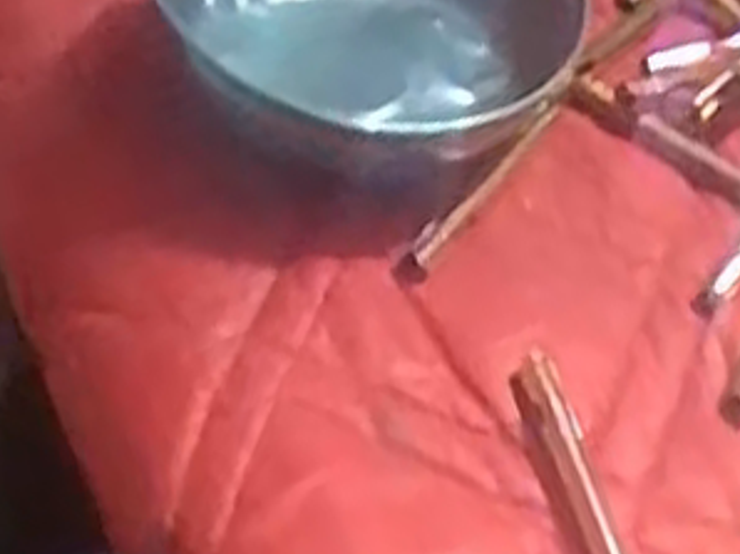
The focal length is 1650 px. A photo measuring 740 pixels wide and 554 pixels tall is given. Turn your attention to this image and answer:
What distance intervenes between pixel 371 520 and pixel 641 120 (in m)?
0.180

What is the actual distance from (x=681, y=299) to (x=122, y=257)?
0.567ft

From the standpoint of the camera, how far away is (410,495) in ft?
1.479

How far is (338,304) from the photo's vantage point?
0.484 metres

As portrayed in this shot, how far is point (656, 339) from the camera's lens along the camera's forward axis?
1.635ft

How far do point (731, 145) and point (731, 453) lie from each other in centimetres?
12.2

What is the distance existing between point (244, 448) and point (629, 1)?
0.234m

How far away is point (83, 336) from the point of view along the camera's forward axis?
0.513 m

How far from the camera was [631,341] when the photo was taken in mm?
496

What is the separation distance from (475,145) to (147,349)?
11.6 centimetres

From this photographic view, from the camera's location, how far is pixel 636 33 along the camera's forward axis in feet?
1.893

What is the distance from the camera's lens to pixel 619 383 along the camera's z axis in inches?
19.00

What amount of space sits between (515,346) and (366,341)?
0.143ft

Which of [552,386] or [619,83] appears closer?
[552,386]

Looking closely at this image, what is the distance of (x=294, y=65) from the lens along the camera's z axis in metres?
0.561

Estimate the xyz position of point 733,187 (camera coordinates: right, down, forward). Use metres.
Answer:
(0.119, -0.029, 0.541)

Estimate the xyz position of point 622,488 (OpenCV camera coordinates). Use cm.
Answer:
(7.0, 5.9, 45.7)

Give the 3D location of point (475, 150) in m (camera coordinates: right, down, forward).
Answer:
(0.032, -0.039, 0.506)

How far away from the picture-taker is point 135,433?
0.470 metres
